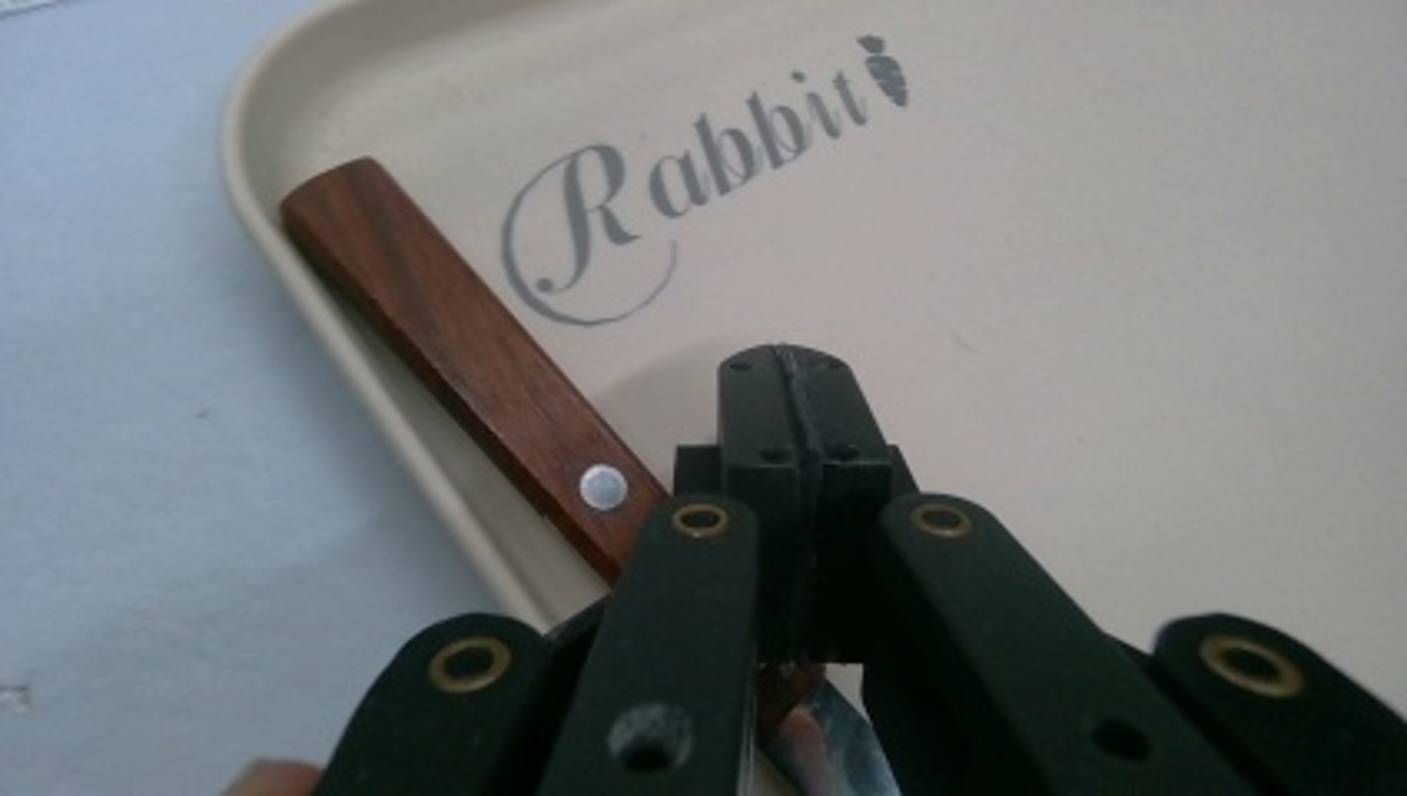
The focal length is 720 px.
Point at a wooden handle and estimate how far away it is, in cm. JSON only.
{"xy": [360, 227], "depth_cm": 10.1}
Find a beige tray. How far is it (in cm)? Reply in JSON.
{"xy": [1076, 237], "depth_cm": 14.8}
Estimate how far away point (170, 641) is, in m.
0.09
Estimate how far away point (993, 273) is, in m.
0.14
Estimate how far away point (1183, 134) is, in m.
0.17
